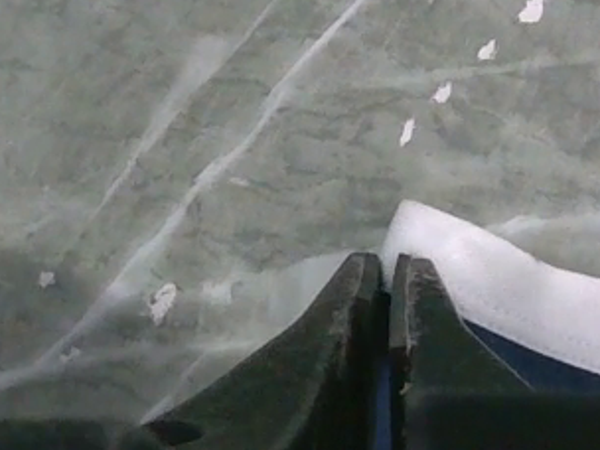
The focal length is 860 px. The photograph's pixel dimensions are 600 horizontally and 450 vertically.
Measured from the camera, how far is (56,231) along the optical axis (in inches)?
6.07

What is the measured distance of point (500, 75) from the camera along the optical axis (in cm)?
14.5

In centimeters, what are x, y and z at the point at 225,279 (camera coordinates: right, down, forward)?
(-1.2, 0.9, 15.6)

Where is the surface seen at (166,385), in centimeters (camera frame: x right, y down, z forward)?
(-2.3, 2.9, 16.1)

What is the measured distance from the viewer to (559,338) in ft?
0.51

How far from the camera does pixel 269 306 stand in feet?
0.51

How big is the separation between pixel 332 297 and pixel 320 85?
0.04 metres

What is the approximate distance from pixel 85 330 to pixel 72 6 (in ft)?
0.18

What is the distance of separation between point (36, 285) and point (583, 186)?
9.8 centimetres

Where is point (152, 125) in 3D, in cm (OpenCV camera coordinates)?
(-2.4, -1.7, 14.9)

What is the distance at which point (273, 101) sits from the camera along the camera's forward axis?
0.15m

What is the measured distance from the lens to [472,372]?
91 mm

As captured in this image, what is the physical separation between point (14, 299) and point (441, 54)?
85mm

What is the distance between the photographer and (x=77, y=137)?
150 millimetres

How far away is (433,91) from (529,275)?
3.8 cm

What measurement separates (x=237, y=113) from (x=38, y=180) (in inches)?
1.40

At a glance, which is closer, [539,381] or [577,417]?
[577,417]

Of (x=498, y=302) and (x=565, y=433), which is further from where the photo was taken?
(x=498, y=302)

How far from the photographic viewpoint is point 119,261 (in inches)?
6.11

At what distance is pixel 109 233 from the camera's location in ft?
0.51
